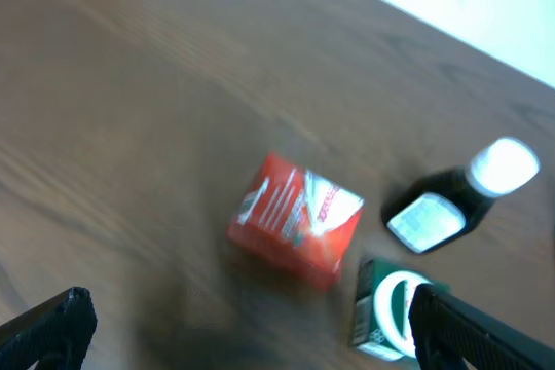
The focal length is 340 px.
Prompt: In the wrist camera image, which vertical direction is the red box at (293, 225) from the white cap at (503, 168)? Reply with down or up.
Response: down

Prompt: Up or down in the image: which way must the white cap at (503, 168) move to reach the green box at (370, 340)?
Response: down

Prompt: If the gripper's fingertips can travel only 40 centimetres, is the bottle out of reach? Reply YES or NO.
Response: NO

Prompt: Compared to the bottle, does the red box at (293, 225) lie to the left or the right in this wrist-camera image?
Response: left

